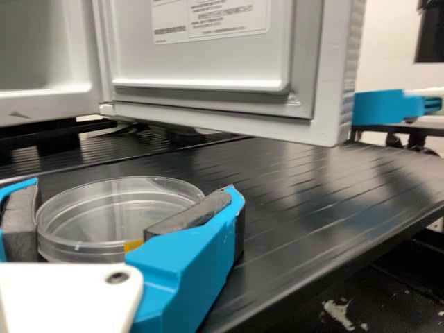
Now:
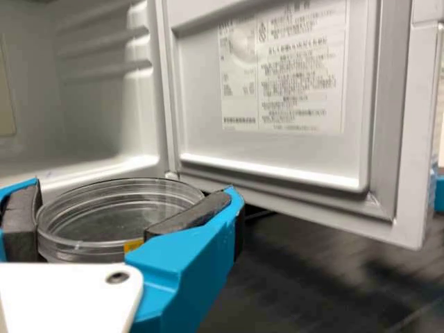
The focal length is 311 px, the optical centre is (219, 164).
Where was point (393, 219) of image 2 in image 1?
[311, 119]
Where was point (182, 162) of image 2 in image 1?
[115, 88]
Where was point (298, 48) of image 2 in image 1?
out of view
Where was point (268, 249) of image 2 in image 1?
[198, 167]
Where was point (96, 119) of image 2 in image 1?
[22, 45]
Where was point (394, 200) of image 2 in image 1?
[313, 97]
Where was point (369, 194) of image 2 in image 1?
[290, 95]
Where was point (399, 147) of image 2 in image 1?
[319, 37]
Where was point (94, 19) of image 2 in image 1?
out of view
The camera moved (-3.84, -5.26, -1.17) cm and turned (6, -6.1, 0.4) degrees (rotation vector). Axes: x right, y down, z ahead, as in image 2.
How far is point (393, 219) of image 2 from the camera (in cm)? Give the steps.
Same point in image 1: (311, 119)
Lens distortion: small
Corrected for the turn = (311, 119) rotated by (-6, 6.1, -0.4) degrees = (347, 150)
Parallax in y = 150 - 219 = -69 px
Pixels from centre = 150 - 164 = -14 px
Depth = (focal length * move down - pixels from centre * move ahead) / parallax = (311 * (-5.26) - (-14) * (-1.17)) / (-69) = (-1635.86 - 16.38) / (-69) = -1652.24 / (-69) = 23.9 cm
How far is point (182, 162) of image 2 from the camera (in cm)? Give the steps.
Same point in image 1: (115, 88)
Lens distortion: small
Corrected for the turn = (115, 88) rotated by (-6, 6.1, -0.4) degrees = (152, 124)
Parallax in y = 124 - 162 = -38 px
Pixels from centre = 124 - 164 = -40 px
Depth = (focal length * move down - pixels from centre * move ahead) / parallax = (311 * (-5.26) - (-40) * (-1.17)) / (-38) = (-1635.86 - 46.8) / (-38) = -1682.66 / (-38) = 44.3 cm
